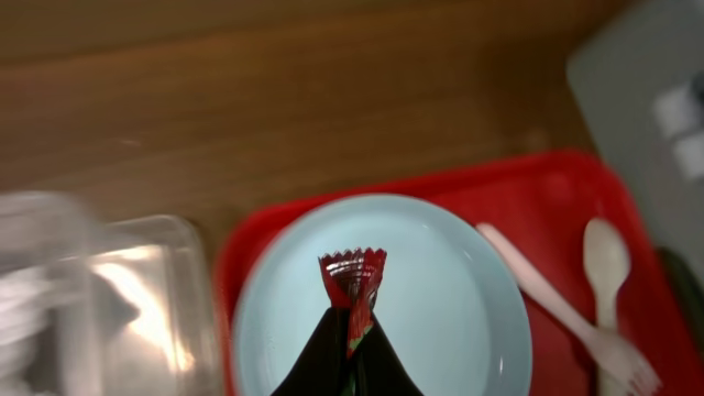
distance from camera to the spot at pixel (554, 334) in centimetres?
about 23.7 cm
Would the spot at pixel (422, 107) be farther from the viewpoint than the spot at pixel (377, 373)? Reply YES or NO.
YES
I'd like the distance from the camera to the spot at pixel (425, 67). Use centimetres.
about 28.0 cm
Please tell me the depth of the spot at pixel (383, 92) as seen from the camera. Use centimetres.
about 27.4 cm
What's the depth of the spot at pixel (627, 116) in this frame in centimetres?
about 24.4 cm
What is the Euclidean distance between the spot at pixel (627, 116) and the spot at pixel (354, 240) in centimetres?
about 20.7 cm
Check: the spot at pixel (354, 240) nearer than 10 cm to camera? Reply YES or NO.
NO
